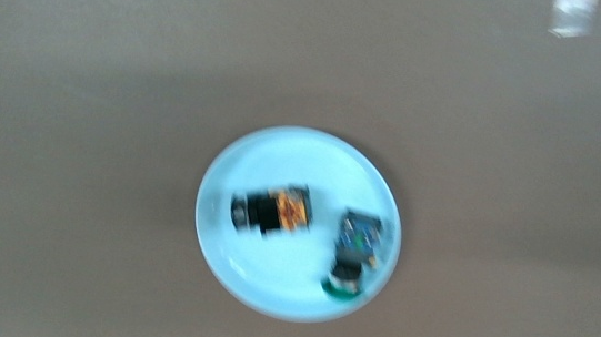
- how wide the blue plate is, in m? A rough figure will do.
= 0.18
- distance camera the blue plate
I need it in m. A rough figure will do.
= 0.42
